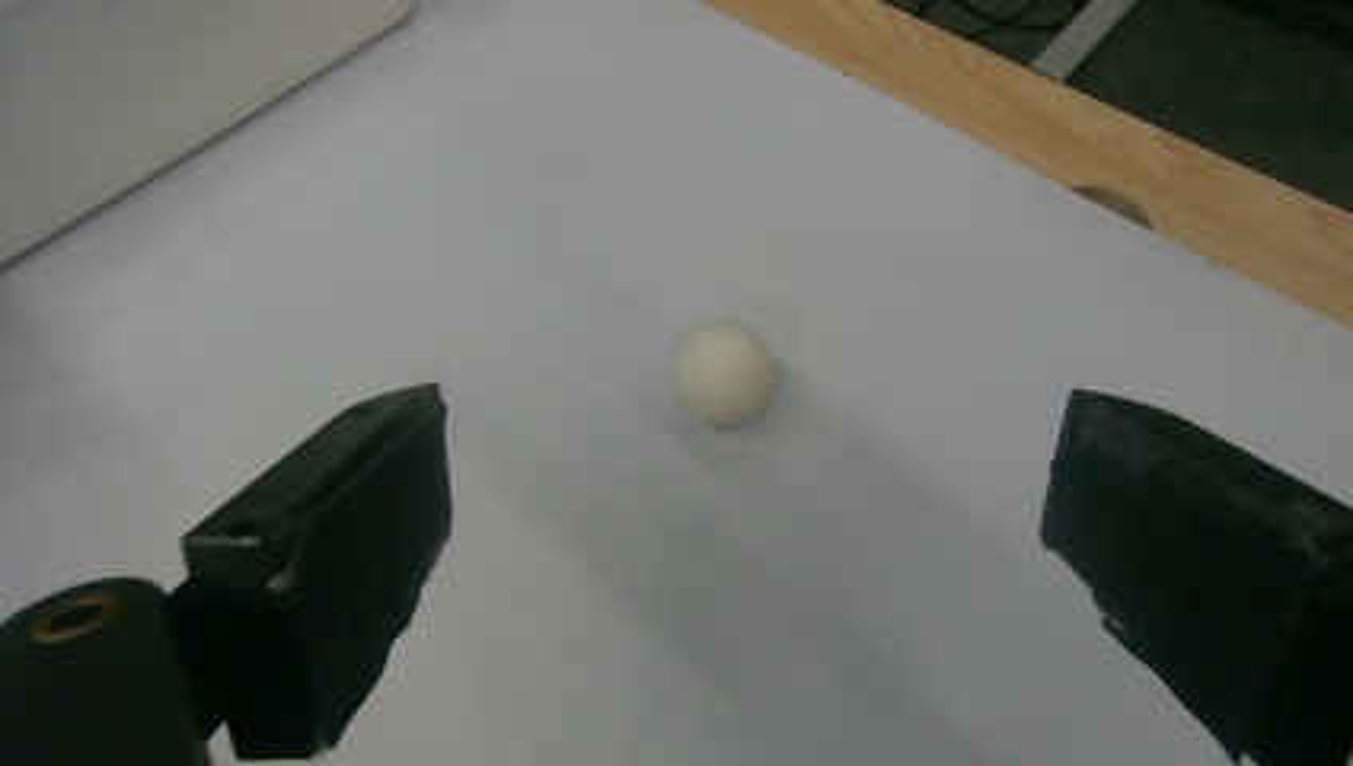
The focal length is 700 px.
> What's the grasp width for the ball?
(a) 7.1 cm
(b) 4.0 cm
(b)
